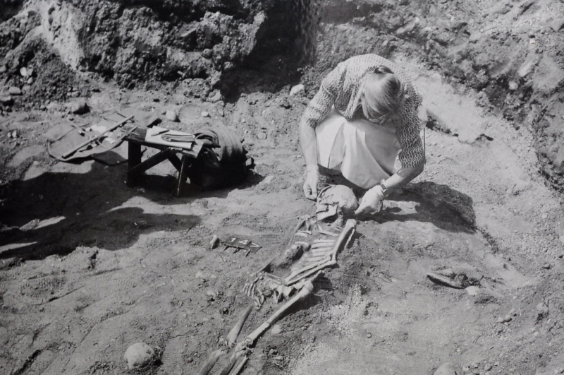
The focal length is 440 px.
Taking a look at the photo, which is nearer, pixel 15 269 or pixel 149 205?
pixel 15 269

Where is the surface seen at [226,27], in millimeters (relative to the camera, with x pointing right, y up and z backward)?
(-754, 2170, -6000)

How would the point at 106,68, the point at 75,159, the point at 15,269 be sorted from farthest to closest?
the point at 106,68 → the point at 75,159 → the point at 15,269

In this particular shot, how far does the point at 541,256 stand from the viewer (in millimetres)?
3869

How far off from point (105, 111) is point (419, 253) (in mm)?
4143

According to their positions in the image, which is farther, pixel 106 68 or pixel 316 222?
pixel 106 68

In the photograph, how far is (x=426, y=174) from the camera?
4.85m

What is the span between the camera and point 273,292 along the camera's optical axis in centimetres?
325

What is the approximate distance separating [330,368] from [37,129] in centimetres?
430

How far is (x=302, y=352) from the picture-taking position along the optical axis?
2.97m

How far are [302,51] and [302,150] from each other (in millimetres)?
2493

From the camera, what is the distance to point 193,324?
9.91 feet

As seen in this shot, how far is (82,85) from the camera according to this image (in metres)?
5.85

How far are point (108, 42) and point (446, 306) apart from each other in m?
5.29

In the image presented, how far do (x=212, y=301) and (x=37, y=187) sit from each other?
2341 mm

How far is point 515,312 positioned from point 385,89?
1.89m

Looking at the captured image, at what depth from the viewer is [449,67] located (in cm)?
546

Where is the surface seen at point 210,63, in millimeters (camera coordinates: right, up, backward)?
(-981, 1701, -6039)

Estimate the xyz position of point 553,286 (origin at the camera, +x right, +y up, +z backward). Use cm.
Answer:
(195, -71, -317)

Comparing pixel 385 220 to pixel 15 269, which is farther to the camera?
pixel 385 220

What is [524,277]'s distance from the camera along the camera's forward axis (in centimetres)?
371

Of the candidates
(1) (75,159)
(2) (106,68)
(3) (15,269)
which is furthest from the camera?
(2) (106,68)

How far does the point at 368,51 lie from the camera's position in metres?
5.91
